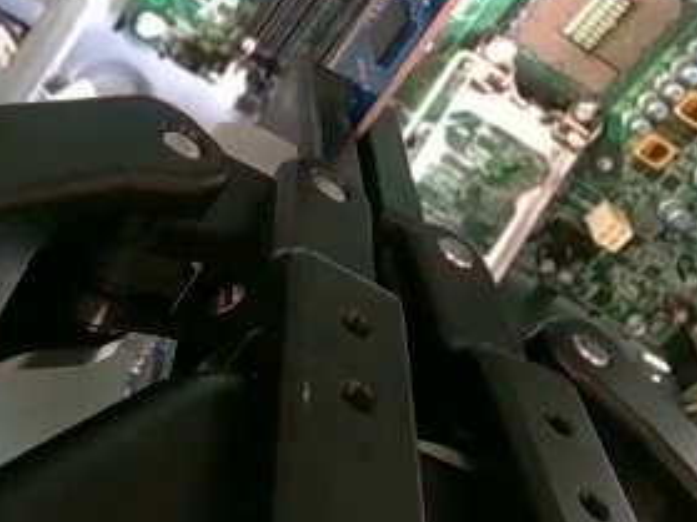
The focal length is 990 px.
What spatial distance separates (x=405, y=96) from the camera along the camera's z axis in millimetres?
312

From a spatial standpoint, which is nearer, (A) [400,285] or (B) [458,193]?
(A) [400,285]

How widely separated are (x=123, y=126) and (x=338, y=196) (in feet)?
0.096

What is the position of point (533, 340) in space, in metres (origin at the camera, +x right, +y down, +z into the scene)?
(0.022, 0.009, 0.120)

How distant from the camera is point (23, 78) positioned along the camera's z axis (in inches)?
9.79

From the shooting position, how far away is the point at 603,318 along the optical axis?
0.367 m

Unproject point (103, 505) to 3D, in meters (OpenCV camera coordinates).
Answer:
(-0.017, 0.017, 0.071)

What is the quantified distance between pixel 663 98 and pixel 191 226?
0.790ft

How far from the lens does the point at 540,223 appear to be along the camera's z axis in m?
0.341

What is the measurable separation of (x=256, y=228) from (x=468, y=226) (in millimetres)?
231

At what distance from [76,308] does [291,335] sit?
0.031 m

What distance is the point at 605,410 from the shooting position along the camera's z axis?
0.113 metres

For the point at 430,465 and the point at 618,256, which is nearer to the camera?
the point at 430,465

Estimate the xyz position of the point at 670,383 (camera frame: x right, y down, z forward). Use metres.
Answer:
(0.115, 0.043, 0.365)

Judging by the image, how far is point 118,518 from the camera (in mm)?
71

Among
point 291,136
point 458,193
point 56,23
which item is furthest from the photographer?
point 458,193

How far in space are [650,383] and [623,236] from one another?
8.86 inches

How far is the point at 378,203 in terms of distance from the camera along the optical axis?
134mm

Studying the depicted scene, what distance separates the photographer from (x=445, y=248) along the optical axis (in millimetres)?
127

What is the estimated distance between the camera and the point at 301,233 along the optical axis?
108mm

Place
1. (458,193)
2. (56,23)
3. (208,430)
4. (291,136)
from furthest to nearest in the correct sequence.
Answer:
(458,193)
(56,23)
(291,136)
(208,430)

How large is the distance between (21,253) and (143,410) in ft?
0.075

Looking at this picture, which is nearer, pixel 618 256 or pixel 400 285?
pixel 400 285
